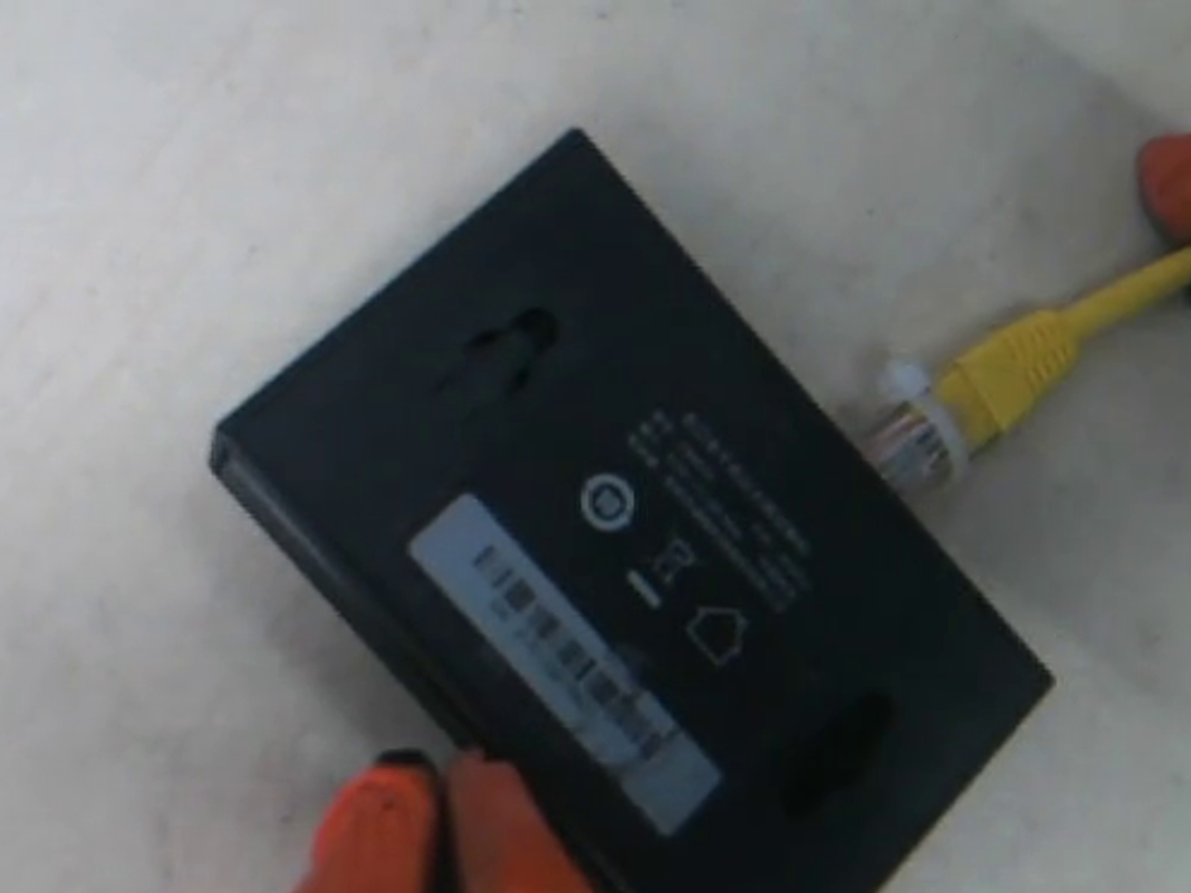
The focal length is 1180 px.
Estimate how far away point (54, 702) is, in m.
0.139
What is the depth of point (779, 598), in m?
0.130
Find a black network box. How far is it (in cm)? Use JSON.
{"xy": [548, 474], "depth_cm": 12.6}
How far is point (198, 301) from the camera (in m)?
0.150
